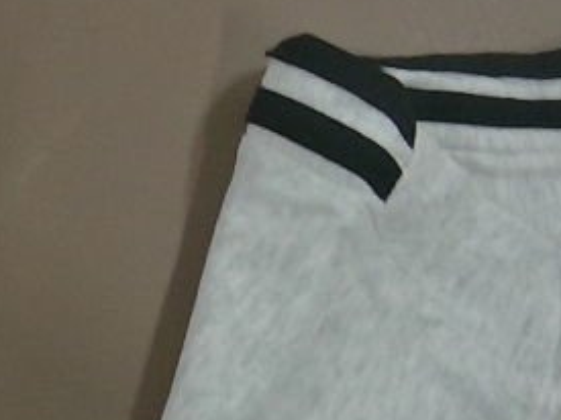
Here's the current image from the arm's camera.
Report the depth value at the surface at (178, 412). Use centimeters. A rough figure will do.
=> It's roughly 26 centimeters from the lens.
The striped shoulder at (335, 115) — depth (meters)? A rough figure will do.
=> Approximately 0.31 meters.
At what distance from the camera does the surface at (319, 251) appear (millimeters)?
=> 301 millimeters from the camera.
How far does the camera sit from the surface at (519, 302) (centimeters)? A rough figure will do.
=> Maybe 32 centimeters.
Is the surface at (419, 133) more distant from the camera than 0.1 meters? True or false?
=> true
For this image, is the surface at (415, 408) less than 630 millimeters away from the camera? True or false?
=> true
